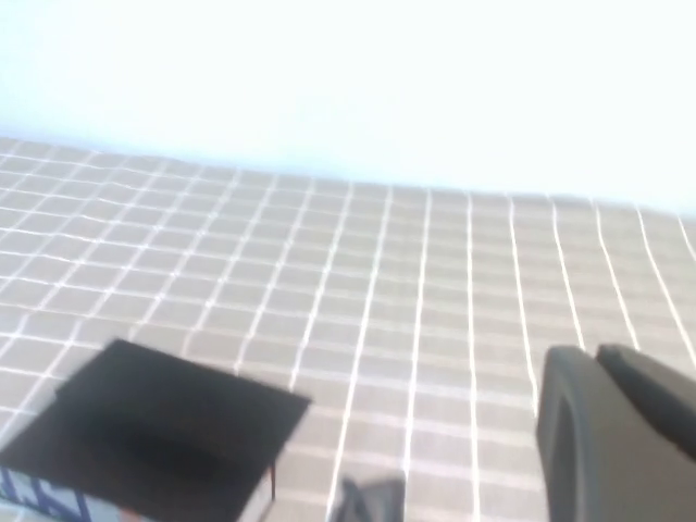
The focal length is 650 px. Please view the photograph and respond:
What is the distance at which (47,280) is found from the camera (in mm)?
621

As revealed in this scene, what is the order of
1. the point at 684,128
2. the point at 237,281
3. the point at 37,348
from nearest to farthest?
the point at 37,348, the point at 237,281, the point at 684,128

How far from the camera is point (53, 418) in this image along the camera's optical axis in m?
0.439

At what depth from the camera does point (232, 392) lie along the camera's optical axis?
46.4 cm

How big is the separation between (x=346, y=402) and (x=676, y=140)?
50.3 centimetres

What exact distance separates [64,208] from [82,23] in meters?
0.225

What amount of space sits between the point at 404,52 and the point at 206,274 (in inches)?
12.95

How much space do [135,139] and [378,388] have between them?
1.660 ft

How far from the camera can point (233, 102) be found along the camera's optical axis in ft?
2.603

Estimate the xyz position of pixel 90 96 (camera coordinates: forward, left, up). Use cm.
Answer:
(82.2, 30.9, 21.5)

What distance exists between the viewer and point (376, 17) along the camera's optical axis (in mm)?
712

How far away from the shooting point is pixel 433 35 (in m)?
0.713

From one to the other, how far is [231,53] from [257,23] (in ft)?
0.160

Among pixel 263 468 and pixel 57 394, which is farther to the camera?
pixel 57 394

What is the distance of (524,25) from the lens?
0.692 metres

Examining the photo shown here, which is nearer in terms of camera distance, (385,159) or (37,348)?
(37,348)

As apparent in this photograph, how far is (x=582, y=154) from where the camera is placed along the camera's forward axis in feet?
2.504

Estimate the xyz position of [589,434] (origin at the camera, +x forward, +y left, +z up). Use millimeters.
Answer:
(89, -34, -22)

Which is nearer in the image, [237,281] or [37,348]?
[37,348]

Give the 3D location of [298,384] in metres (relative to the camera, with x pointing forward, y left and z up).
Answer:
(0.524, 0.032, -0.093)

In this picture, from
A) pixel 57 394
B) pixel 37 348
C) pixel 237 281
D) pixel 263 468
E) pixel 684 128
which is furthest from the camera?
pixel 684 128

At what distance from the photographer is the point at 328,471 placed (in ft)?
1.500

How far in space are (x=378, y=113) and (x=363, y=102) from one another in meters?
0.022
